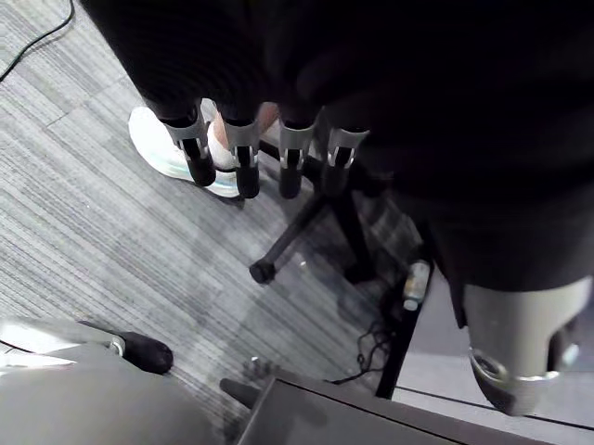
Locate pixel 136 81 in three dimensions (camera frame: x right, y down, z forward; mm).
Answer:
(-43, -39, 73)

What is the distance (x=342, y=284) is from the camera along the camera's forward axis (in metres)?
0.81

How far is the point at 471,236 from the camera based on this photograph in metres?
0.09

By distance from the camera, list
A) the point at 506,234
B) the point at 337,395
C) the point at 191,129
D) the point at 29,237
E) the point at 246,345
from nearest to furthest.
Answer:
the point at 506,234
the point at 191,129
the point at 337,395
the point at 29,237
the point at 246,345

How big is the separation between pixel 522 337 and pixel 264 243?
0.61 metres

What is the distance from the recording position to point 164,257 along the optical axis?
1.911 ft

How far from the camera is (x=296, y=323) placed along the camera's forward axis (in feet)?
2.35

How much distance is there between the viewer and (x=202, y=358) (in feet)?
1.94

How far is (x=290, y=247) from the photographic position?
29.09 inches

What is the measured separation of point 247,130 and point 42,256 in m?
0.57

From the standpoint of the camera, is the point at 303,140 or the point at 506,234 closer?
the point at 506,234

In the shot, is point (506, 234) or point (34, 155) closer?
point (506, 234)

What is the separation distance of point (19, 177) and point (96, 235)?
15.0 cm

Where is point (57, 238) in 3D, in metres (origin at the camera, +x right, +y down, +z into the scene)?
(-0.438, 0.010, 0.503)

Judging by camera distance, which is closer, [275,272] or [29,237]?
[29,237]

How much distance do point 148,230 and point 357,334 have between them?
0.61 metres

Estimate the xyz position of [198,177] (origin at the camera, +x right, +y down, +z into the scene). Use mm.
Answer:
(-60, -31, 160)

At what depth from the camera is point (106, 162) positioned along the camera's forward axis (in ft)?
1.81

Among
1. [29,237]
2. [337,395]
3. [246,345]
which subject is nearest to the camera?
[337,395]

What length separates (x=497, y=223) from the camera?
7.9 centimetres

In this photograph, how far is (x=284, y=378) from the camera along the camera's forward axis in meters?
0.43

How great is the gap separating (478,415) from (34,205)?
0.95 meters

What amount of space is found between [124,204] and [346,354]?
2.150 ft
